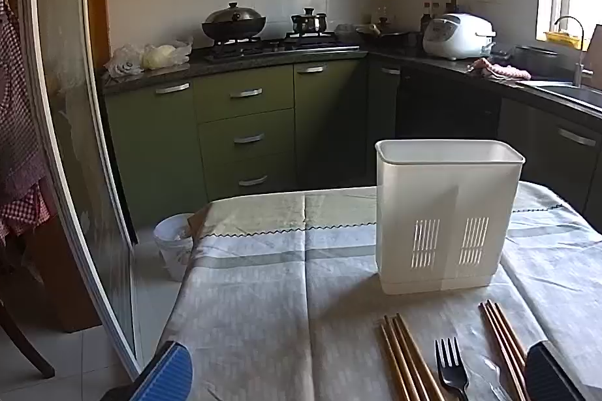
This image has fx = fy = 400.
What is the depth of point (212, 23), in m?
1.645
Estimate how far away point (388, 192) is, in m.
0.372
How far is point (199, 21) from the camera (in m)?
1.867
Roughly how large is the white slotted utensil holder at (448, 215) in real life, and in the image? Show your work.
Physical span ≈ 16.9 cm
Edges: (449, 138), (449, 290)
Apparent span = 290 − 138 = 152 px
